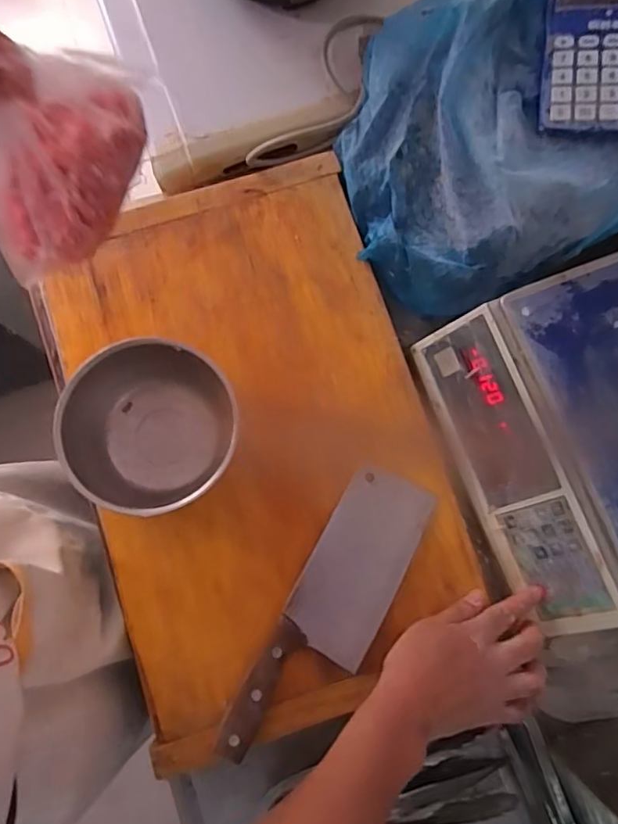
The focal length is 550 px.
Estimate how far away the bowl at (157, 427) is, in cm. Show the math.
Edges: (53, 427), (238, 427)
Actual span ≈ 18.4 cm
Span in the image = 238 - 53 = 185 px
Distance = focal length × actual span / span in the image = 550 × 18.4 / 185 = 54.7 cm
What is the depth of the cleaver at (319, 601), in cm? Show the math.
Edges: (390, 473), (238, 762)
Actual span ≈ 31.7 cm
Span in the image = √((390 - 238)² + (762 - 473)²) = 327 px
Distance = focal length × actual span / span in the image = 550 × 31.7 / 327 = 53.3 cm
